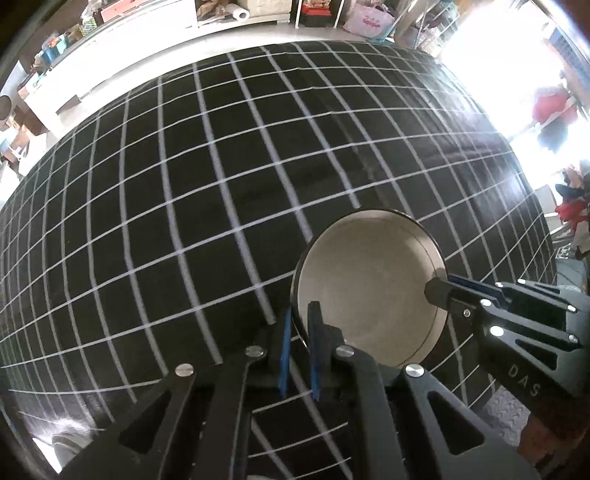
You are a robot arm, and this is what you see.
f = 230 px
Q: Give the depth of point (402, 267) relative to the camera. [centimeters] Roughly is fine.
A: 14 cm
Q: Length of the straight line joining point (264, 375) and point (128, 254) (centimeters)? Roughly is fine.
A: 17 cm
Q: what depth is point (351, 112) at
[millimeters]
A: 216 mm
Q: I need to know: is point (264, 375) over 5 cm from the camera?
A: Yes
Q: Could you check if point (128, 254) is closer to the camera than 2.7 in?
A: No
